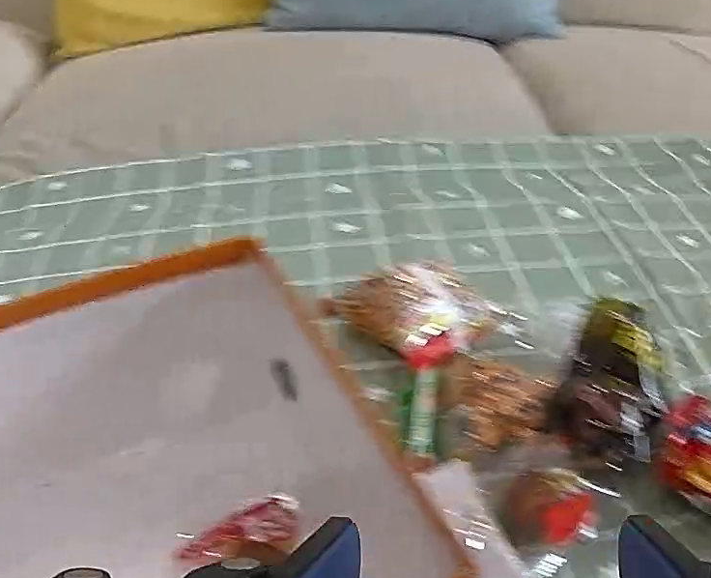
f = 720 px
Prompt: How much further from the camera does the point at <241, 61> appear to be than the point at <473, 466>?
Response: I'd say 57.1 cm.

Prompt: How far apart, point to point, are the point at <394, 9> and the point at <210, 367>?
Response: The distance is about 78.7 cm.

Prompt: How far apart, point to point, are the point at <269, 477> and the point at <473, 466>?
Response: Just about 10.7 cm.

Prompt: What's the camera depth reading for the point at <269, 477>?
Response: Estimated at 36.6 cm.

Prompt: If you measured straight from the point at <192, 383> to the point at <163, 189> with a ruler, what would you get?
Response: I get 33.0 cm.

Prompt: is the point at <163, 189> nearer to camera compared to the point at <192, 383>
Reply YES or NO.
Response: NO

